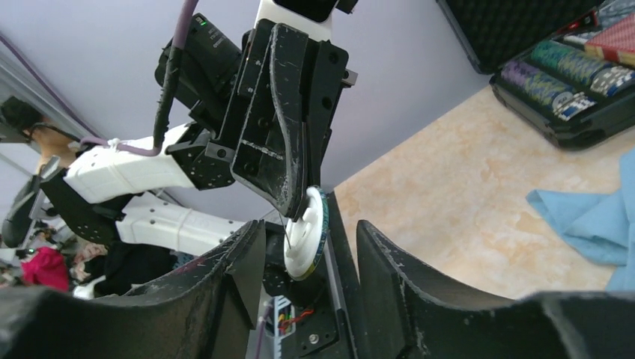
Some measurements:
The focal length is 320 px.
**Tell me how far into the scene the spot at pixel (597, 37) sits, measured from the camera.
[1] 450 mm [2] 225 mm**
[1]

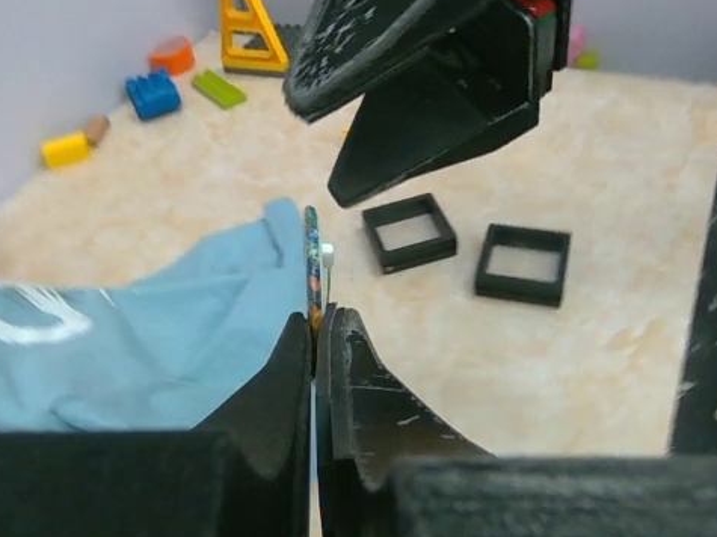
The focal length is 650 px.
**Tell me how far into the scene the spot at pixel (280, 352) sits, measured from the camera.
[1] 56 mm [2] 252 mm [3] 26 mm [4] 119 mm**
[4]

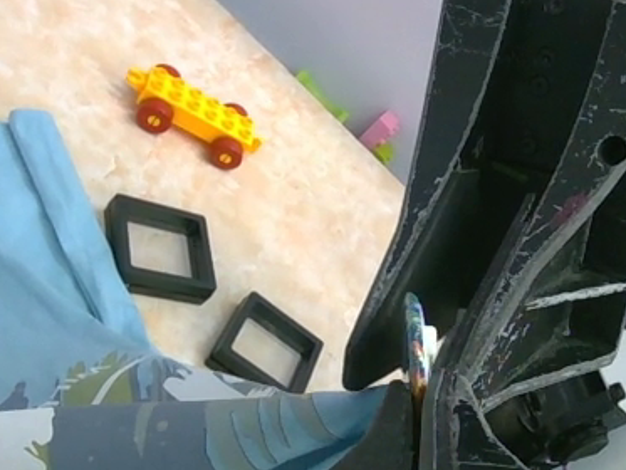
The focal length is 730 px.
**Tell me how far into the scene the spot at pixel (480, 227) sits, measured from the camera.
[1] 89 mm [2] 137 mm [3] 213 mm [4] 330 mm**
[3]

